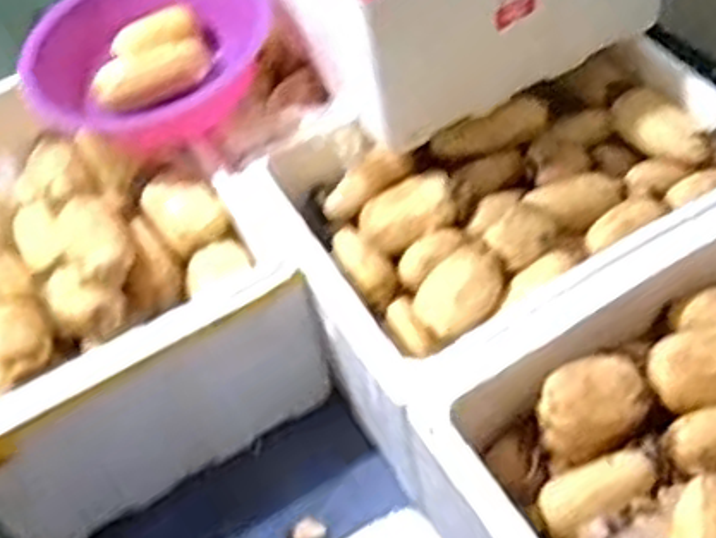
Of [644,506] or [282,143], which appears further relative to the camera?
[282,143]

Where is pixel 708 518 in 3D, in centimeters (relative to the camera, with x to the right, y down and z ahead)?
(33.7, 23.8, 96.0)

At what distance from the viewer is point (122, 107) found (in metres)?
1.370

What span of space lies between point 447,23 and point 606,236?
328 mm

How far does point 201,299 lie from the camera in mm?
1278

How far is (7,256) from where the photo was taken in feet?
4.439

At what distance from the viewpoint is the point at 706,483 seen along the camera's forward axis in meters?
0.972

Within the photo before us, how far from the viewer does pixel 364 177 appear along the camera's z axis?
1325 mm

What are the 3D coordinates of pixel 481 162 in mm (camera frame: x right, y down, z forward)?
(171, -148, 1363)

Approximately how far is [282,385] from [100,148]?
1.328ft

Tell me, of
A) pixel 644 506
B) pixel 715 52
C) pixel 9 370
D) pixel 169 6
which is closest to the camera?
pixel 644 506

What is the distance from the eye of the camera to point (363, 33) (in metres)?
1.123

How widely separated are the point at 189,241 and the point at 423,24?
16.26 inches

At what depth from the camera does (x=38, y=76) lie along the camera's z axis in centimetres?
128.4

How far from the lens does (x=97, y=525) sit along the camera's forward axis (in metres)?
1.292

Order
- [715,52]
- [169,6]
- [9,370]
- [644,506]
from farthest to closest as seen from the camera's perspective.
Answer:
[715,52] → [169,6] → [9,370] → [644,506]

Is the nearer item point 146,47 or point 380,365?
point 380,365

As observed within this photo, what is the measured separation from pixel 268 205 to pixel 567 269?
38.6 cm

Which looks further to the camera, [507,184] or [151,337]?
[507,184]

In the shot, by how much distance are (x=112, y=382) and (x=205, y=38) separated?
49.6 centimetres

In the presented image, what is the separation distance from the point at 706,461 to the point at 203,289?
25.06 inches

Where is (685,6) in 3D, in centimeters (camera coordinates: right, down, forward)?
(60.7, -48.6, 178.9)

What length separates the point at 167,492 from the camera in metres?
1.342
